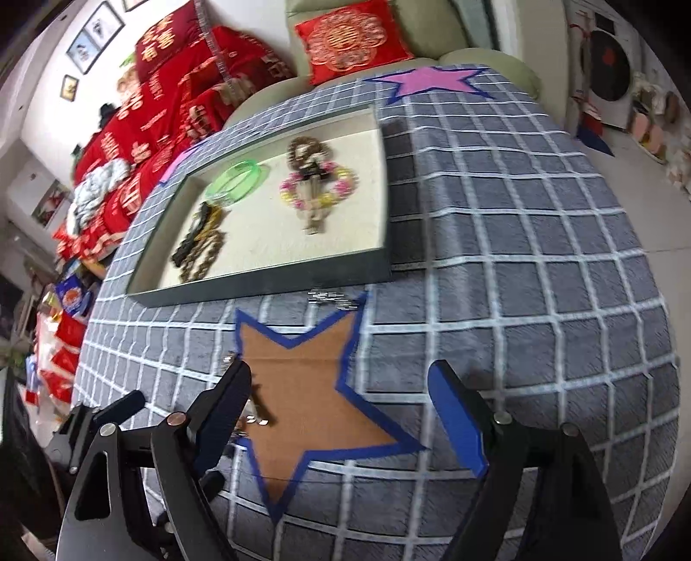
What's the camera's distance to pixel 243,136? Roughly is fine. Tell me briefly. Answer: In this image, the depth of pixel 243,136 is roughly 40 cm.
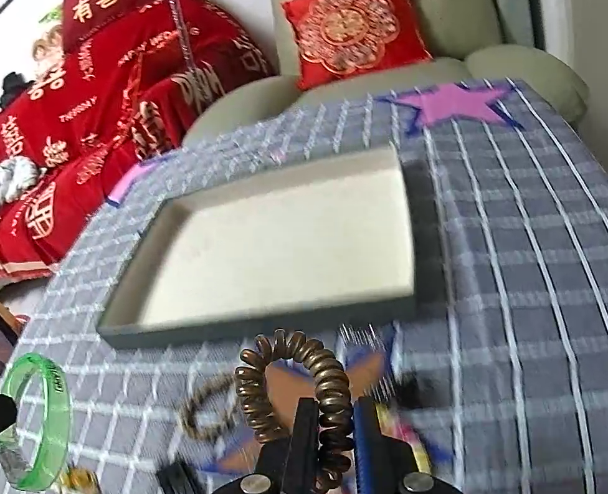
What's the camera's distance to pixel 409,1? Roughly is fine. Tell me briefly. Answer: In this image, the depth of pixel 409,1 is roughly 101 cm.
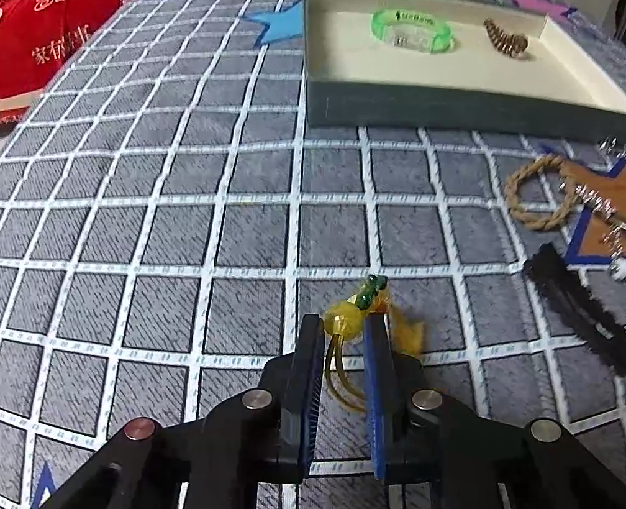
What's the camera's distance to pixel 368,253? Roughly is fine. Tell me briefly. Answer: In this image, the depth of pixel 368,253 is roughly 18 cm.
